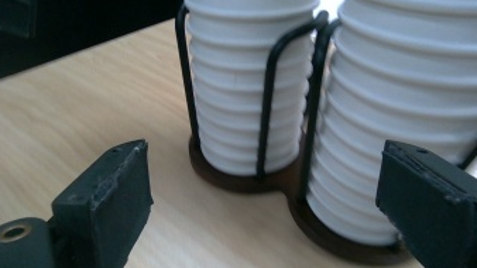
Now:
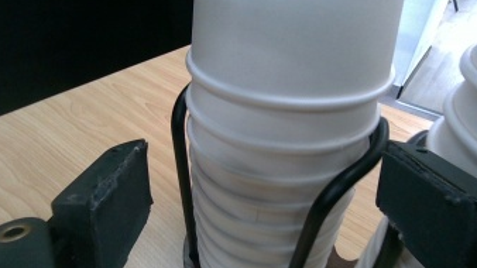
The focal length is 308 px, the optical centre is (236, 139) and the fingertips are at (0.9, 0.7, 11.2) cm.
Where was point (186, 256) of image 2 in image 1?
[192, 148]
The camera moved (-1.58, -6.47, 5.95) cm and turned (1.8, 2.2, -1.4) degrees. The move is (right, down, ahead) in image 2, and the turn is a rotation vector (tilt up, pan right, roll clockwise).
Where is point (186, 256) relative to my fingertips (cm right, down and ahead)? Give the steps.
In image 1: (192, 148)
Lens distortion: small
Without the rotation = (192, 148) rotated by (-1.8, -2.2, 1.4) degrees = (179, 157)
Parallax in y = 157 - 256 = -99 px
Pixels from centre = 157 - 139 = 18 px
Depth = (focal length × move down - pixels from centre × move ahead) / parallax = (308 × (-6.47) - 18 × 5.95) / (-99) = (-1992.76 - 107.1) / (-99) = -2099.86 / (-99) = 21.2 cm
Right of the camera = (x - centre x) × depth / focal length = (186 - 236) × 21.2 / 308 = -3.4 cm
Down from the camera = (y - centre y) × depth / focal length = (256 - 139) × 21.2 / 308 = 8.1 cm
From the fingertips = (right, down, depth) - fingertips = (-3.4, 8.1, 21.2) - (0.9, 0.7, 11.2) = (-4.3, 7.4, 10.0) cm
Between the fingers? no
